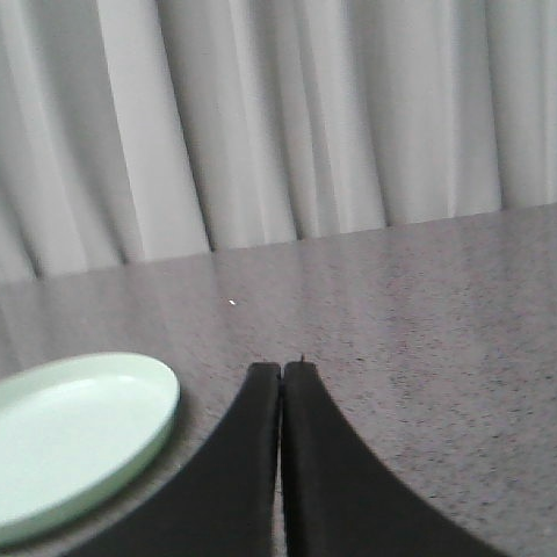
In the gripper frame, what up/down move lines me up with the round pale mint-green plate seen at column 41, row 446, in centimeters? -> down by 18.3
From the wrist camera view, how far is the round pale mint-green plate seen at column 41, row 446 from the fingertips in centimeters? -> 32.1
